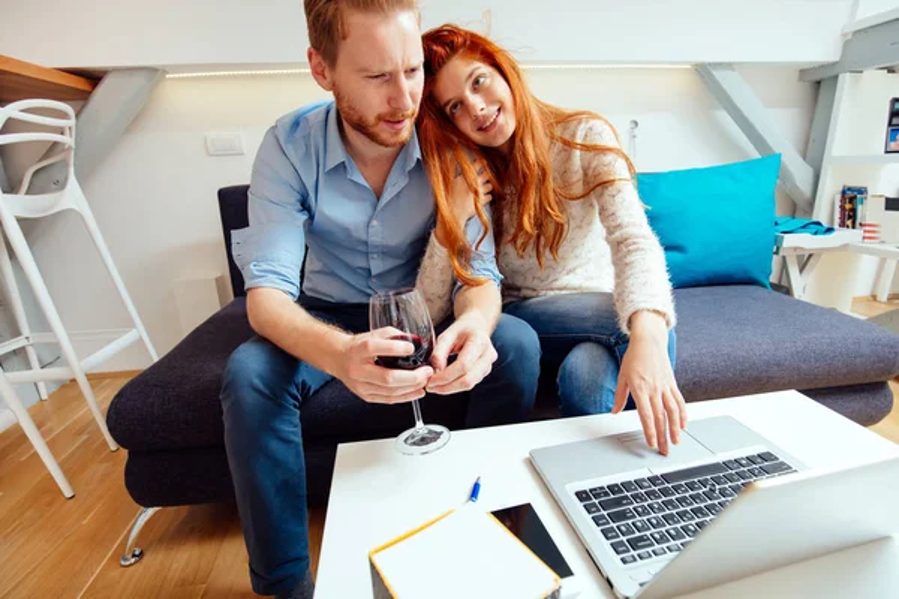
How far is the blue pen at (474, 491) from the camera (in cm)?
53.9
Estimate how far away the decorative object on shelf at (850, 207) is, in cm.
189.5
